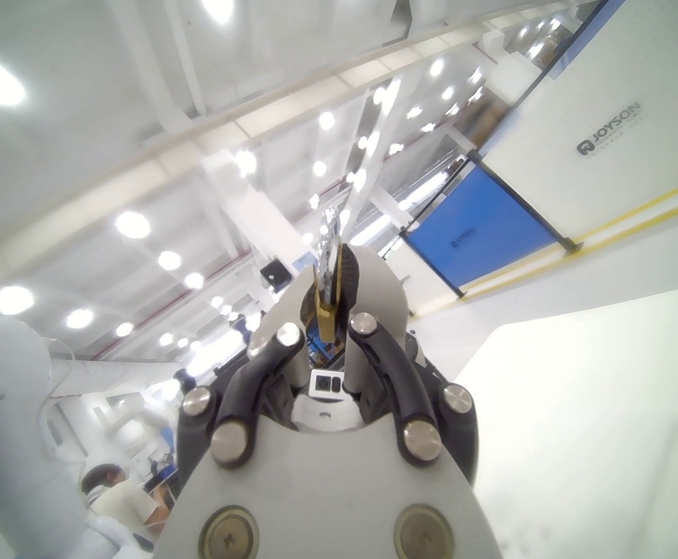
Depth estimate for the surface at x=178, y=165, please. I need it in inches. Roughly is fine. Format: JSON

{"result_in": 133}

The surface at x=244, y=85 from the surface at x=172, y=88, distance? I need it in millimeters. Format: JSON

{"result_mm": 1032}

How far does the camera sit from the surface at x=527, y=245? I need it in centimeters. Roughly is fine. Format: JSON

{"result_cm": 231}

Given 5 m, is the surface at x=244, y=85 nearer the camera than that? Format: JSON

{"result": true}

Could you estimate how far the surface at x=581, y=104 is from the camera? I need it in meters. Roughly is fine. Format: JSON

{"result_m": 1.42}

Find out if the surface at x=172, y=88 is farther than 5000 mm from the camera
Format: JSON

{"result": false}

